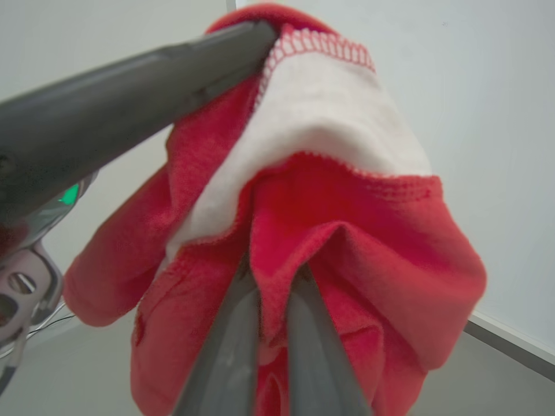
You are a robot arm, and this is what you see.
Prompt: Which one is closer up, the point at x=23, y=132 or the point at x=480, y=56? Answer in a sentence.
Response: The point at x=23, y=132 is closest.

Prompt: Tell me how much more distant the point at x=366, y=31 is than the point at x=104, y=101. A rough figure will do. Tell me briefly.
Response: 21 inches farther.

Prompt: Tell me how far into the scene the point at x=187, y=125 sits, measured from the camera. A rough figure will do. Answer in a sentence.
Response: It's about 3 inches away.

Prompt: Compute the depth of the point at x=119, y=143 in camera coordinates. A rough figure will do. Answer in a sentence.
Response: The camera is 3 inches from the point at x=119, y=143.

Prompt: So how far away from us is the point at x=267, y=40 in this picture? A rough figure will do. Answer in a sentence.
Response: The camera is 3 inches from the point at x=267, y=40.

